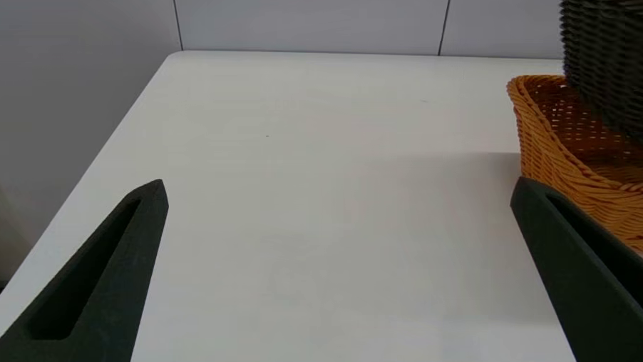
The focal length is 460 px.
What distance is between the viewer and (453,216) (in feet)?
1.41

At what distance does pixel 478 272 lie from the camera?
376mm

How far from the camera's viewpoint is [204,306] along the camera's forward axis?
336mm

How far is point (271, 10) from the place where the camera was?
67.1cm

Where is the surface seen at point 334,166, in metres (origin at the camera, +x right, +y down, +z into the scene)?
(0.013, -0.014, 0.483)

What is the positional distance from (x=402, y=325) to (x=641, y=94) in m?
0.26

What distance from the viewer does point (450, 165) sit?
495 millimetres

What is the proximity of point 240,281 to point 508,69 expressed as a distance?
21.19 inches

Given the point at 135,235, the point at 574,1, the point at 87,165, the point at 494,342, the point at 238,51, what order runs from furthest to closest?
the point at 87,165 > the point at 238,51 > the point at 574,1 > the point at 494,342 > the point at 135,235

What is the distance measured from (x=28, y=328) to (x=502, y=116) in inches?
23.24

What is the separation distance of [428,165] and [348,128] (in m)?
0.11

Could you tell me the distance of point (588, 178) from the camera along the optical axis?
1.096 feet

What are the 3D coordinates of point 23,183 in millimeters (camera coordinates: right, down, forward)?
(-557, 5, 843)

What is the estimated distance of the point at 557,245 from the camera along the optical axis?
100 millimetres

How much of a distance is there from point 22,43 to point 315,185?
1.750 feet

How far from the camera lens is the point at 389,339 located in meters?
0.32

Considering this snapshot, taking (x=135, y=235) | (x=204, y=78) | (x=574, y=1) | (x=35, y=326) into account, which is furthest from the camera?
(x=204, y=78)

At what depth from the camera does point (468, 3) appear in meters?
0.67

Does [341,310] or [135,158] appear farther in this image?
[135,158]

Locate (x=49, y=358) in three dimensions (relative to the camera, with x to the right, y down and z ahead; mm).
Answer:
(-42, 27, 68)

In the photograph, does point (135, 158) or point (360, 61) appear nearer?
point (135, 158)

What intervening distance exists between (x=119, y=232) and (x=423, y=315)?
285mm

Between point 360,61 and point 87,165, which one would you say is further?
point 87,165
